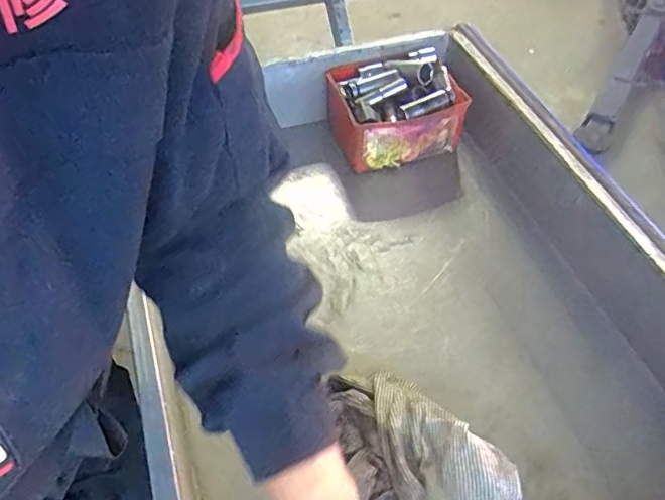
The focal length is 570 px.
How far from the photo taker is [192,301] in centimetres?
38.3

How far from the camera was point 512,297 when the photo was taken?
0.689m

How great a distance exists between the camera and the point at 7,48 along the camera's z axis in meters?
0.192

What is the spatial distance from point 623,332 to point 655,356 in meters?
0.044

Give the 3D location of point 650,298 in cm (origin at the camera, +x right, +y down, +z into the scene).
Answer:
(34.8, 5.3, 62.6)

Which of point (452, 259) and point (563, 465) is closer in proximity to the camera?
point (563, 465)

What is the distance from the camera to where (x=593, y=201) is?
683 millimetres

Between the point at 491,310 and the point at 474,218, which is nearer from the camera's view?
the point at 491,310

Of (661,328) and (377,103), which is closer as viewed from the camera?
(661,328)

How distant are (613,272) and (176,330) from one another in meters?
0.512

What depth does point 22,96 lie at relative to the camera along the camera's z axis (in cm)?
19.9

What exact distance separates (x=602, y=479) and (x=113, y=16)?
0.581m

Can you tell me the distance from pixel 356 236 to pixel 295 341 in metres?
0.403

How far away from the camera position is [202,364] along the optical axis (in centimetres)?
38.8

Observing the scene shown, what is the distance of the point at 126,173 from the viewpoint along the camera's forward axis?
24.1 cm

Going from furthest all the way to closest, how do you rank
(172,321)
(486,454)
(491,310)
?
(491,310)
(486,454)
(172,321)

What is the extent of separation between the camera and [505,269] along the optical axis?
714 mm

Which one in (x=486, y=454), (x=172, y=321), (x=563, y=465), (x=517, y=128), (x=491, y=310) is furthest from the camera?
(x=517, y=128)

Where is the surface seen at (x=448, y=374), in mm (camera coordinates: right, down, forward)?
(130, 139, 639)

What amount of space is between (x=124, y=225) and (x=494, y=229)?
1.999 feet

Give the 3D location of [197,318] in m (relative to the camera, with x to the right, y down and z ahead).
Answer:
(-0.090, 0.046, 0.383)

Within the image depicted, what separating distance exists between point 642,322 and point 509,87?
0.362 m

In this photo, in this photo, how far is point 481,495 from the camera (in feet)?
1.568
